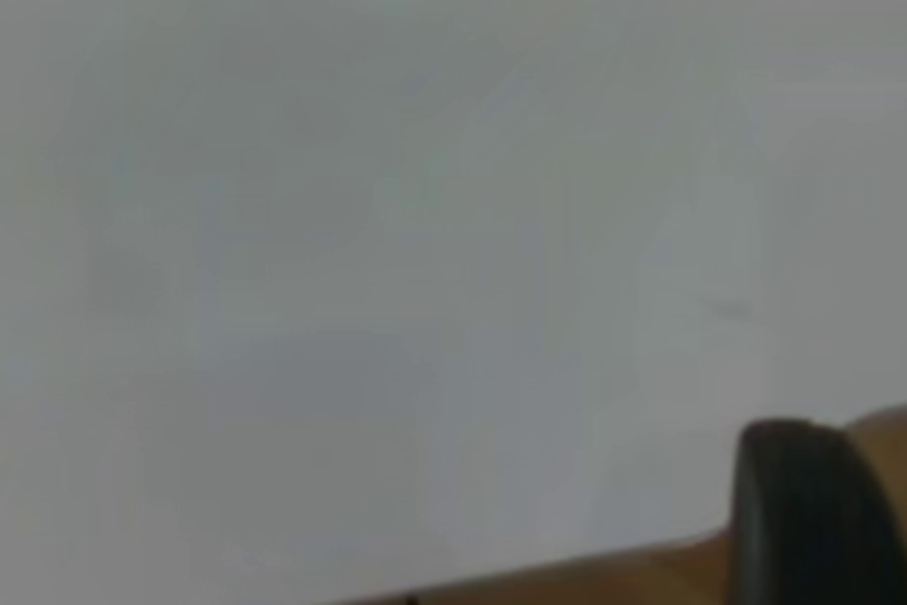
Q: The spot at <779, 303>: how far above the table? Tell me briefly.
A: Its height is 0.0 inches.
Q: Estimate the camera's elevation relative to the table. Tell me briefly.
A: The camera is at 19.4 inches.
